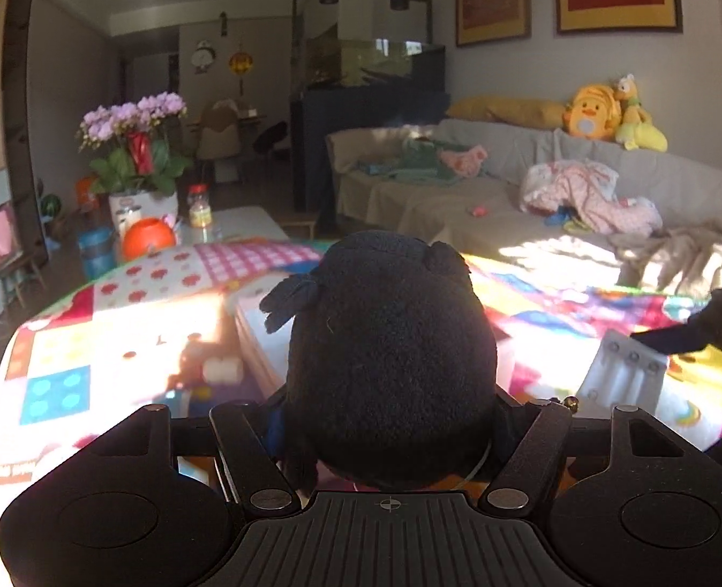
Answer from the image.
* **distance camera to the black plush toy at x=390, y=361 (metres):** 0.09
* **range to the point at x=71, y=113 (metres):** 2.99
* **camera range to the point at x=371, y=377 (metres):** 0.09
